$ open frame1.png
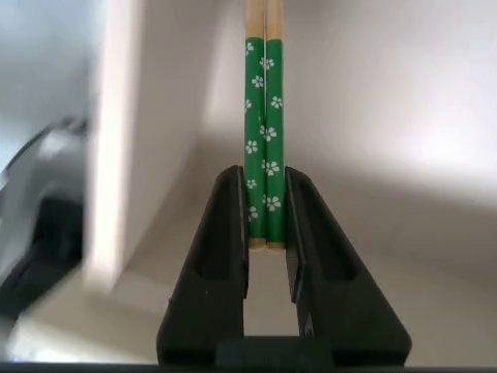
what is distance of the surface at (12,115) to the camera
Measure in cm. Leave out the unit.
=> 80.4
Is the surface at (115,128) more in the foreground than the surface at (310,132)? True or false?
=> true
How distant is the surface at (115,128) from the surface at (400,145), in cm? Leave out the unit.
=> 23.4
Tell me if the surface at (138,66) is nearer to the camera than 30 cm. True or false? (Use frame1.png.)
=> true
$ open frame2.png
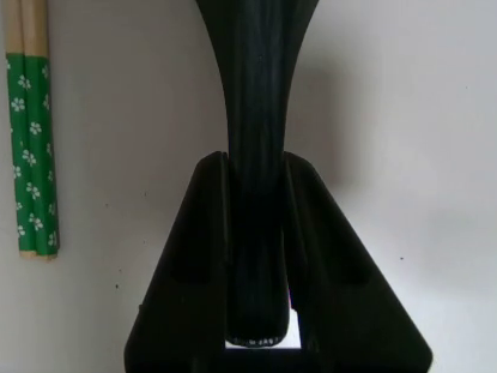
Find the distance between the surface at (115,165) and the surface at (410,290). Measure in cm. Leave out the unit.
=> 13.6
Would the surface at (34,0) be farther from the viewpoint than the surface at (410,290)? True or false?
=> false
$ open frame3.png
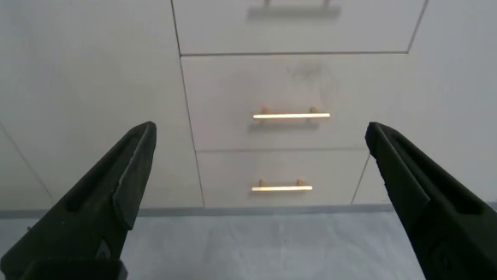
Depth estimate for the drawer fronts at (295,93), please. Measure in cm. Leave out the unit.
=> 57.5
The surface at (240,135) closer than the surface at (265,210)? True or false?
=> true
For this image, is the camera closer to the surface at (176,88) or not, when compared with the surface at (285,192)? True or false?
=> true
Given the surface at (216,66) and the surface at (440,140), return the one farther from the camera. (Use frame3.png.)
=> surface at (440,140)
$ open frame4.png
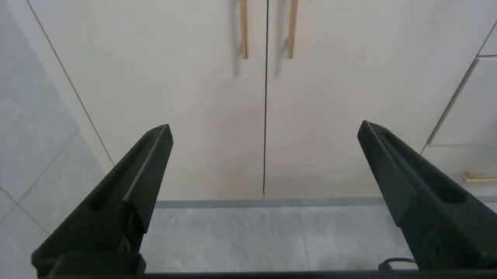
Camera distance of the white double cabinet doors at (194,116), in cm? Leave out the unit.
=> 58.0
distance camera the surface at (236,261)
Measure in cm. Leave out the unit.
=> 75.8
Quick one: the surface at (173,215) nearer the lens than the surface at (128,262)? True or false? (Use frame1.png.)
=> false
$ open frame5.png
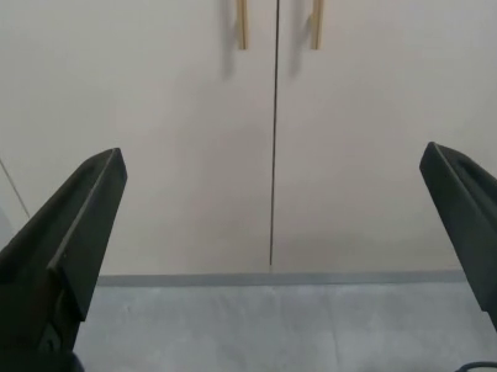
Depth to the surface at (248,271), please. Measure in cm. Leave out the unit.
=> 77.9
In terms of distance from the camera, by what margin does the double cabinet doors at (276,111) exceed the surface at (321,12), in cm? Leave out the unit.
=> 10.9
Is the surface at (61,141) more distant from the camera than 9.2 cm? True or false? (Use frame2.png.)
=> true
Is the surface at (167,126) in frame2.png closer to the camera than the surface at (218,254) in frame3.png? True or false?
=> true
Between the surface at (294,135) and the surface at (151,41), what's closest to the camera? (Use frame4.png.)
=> surface at (151,41)
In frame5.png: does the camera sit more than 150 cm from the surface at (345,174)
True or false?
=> false
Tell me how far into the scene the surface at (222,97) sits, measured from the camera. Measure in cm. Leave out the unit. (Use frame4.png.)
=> 54.8
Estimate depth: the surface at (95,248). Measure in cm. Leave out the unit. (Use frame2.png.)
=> 16.4
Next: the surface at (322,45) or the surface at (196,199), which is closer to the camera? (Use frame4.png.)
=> surface at (322,45)
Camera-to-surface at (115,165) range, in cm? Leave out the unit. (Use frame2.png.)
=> 15.9
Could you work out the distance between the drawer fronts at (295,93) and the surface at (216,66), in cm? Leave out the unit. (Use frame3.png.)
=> 17.0
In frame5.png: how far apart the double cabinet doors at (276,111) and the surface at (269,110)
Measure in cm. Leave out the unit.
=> 1.0
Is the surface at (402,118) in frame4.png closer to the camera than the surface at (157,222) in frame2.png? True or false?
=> false
